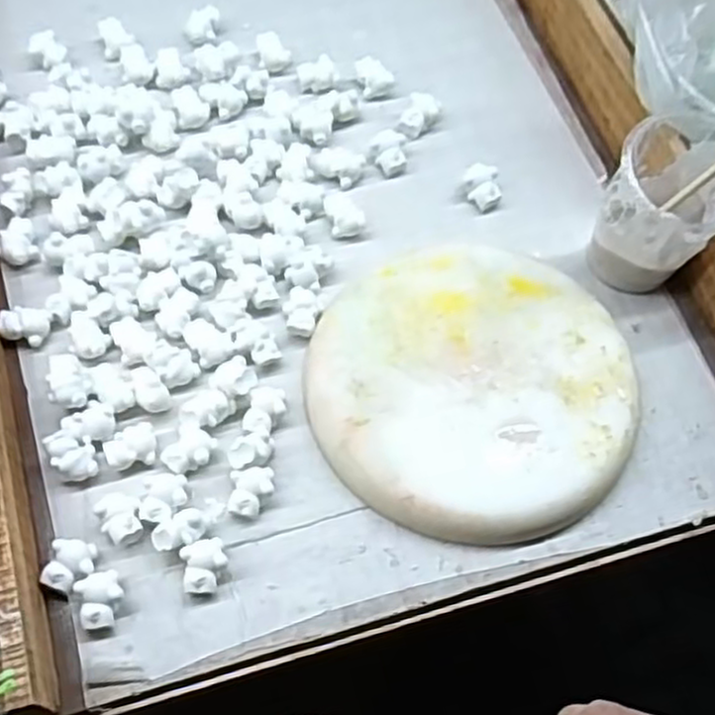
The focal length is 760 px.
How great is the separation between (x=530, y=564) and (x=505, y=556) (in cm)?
1.2

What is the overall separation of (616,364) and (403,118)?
0.202m

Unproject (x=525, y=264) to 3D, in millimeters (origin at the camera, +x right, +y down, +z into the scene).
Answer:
(89, -44, 418)

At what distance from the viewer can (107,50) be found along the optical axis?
0.500 m

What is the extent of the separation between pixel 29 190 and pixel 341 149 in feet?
0.577

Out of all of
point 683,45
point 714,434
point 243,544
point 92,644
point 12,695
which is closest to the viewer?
point 12,695

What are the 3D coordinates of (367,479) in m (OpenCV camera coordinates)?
(0.005, 0.061, 0.354)

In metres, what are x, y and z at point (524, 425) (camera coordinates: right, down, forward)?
(0.081, 0.036, 0.368)

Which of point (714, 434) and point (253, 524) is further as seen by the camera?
point (714, 434)

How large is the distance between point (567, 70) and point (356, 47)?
134mm

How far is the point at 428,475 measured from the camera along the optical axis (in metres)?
0.351

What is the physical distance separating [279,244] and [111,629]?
21.6 centimetres

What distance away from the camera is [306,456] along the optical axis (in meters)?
0.370

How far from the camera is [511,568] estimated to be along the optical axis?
34.9 cm

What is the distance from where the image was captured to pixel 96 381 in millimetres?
371

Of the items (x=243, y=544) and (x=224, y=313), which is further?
(x=224, y=313)

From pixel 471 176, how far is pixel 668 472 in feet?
0.652

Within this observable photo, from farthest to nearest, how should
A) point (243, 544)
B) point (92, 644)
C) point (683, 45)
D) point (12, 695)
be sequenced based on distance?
point (683, 45) → point (243, 544) → point (92, 644) → point (12, 695)

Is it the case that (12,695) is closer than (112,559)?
Yes

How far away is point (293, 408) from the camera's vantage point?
38.3 cm

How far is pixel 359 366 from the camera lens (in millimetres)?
383

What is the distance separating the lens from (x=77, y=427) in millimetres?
356

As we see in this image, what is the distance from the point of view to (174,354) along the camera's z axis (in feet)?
1.241
